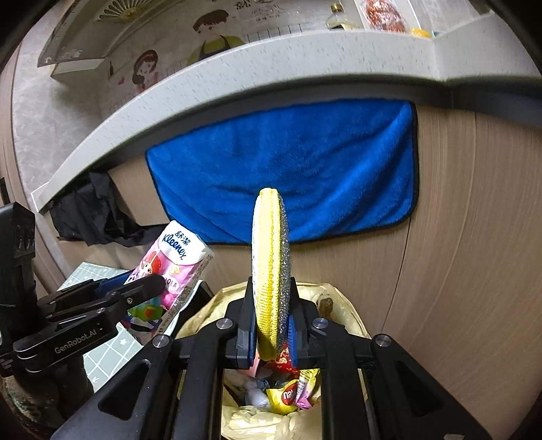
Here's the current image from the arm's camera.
Relative to the camera, the spot at pixel (140, 111) sits at a depth of 21.1 centimetres.
The scene depth at the spot at pixel (258, 275) is 7.8 centimetres.
The range from the camera to the spot at pixel (275, 341) is 7.6 centimetres.
Measured from the camera, the spot at pixel (225, 87) is 18.2 centimetres away.
The nearer to the camera, of the spot at pixel (355, 119) and the spot at pixel (372, 321), is the spot at pixel (355, 119).
Seen from the camera, the spot at pixel (445, 256) lies at a depth of 20.3 centimetres.
